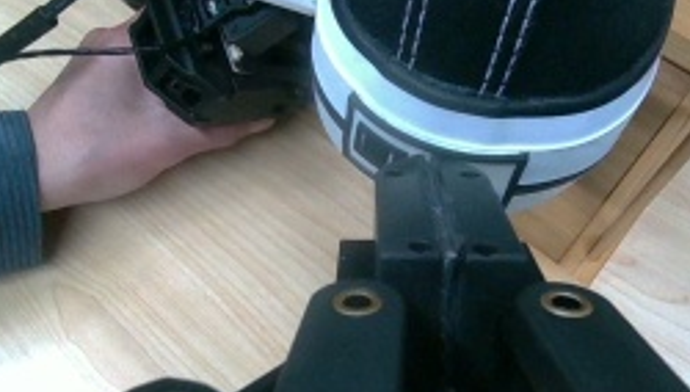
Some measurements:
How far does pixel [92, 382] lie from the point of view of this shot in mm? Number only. 303
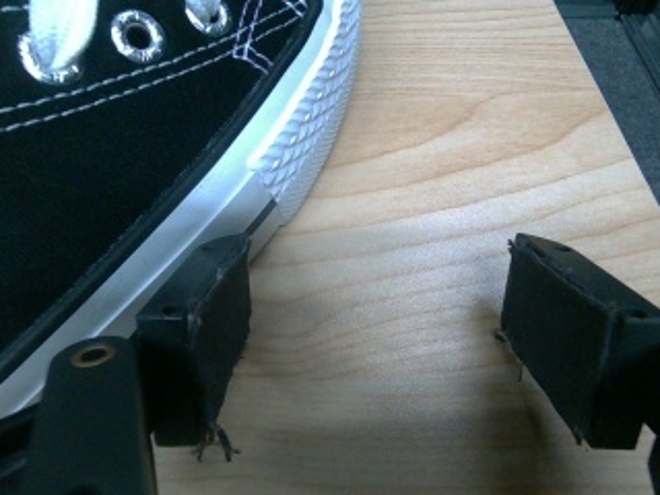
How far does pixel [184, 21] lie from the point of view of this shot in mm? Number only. 92
